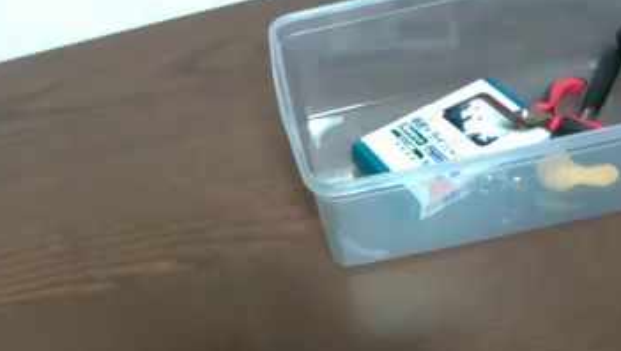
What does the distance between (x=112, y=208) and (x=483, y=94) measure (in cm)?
31.4

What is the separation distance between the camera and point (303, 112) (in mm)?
465

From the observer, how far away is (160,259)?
1.398 ft

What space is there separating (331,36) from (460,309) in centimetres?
22.7

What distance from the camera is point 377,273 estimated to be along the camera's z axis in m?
0.40

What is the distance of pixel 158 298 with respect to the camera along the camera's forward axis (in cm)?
40.2

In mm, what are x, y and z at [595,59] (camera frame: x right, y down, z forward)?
(244, -99, 518)

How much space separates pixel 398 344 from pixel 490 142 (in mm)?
166

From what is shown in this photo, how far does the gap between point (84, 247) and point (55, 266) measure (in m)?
0.03

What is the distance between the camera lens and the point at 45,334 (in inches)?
15.43

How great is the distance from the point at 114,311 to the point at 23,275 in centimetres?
9.1

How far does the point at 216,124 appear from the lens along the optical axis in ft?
1.73

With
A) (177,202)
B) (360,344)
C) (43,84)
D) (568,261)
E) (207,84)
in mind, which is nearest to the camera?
(360,344)

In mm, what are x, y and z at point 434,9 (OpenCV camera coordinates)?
(96, -129, 464)

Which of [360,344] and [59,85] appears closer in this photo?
[360,344]

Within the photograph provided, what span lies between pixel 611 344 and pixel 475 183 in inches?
4.85

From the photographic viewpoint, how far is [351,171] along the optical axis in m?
0.46

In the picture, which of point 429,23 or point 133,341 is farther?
point 429,23

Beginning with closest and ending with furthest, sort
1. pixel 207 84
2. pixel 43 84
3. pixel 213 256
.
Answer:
pixel 213 256 → pixel 207 84 → pixel 43 84

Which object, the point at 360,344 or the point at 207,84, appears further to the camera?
the point at 207,84

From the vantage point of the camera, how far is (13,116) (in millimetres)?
573

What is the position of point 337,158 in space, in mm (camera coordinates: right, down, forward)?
(21, -13, 473)

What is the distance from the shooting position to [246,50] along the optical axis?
599mm
